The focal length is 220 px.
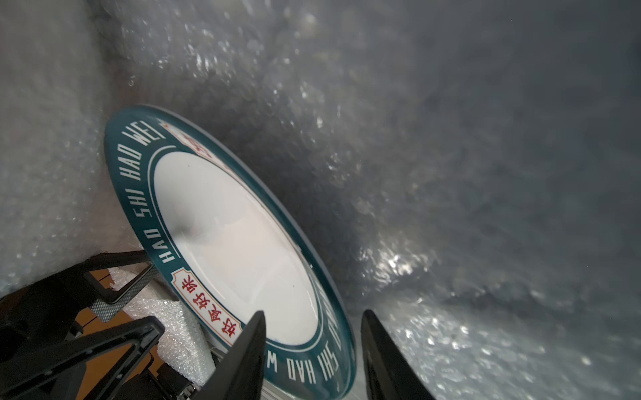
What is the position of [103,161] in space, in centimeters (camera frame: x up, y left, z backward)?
(2.4, 15.8, -16.8)

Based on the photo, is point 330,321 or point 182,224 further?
point 182,224

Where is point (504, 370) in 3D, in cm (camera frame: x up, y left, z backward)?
(-6.7, -7.8, -9.3)

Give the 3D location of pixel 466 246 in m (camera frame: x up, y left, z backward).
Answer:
(-0.016, -0.053, -0.078)

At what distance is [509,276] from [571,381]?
45 millimetres

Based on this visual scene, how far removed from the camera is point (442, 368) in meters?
0.112

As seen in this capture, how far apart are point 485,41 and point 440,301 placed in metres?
0.087

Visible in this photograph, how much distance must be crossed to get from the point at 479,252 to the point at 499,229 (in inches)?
0.42

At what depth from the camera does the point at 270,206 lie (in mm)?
80

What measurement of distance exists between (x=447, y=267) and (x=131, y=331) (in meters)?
0.184

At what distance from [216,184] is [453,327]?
5.20 inches

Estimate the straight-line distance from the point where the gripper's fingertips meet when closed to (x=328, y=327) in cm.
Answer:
4.2

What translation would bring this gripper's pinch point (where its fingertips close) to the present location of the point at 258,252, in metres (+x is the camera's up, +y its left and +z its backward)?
(0.019, 0.035, -0.042)

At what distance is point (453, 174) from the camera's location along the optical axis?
7.0 cm

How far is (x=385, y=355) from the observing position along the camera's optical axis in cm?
6.9

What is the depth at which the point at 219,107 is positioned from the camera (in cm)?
11.0

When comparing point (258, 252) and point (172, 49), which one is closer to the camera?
point (172, 49)

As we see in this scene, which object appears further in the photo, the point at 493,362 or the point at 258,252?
the point at 258,252

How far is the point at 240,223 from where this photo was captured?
0.132 meters

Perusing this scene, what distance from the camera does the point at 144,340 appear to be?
15.0 cm

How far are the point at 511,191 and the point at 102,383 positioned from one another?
0.235m

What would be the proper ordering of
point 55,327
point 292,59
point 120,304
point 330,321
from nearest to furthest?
1. point 292,59
2. point 330,321
3. point 55,327
4. point 120,304

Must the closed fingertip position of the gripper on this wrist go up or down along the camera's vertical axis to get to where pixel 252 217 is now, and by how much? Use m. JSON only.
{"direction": "up", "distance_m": 0.040}

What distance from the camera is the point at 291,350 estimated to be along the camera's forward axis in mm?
165

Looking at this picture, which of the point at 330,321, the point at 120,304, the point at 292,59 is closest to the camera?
the point at 292,59

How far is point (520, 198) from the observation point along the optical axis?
6.3 centimetres

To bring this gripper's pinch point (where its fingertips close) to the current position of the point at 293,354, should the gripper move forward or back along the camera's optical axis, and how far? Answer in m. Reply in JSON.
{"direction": "forward", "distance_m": 0.068}
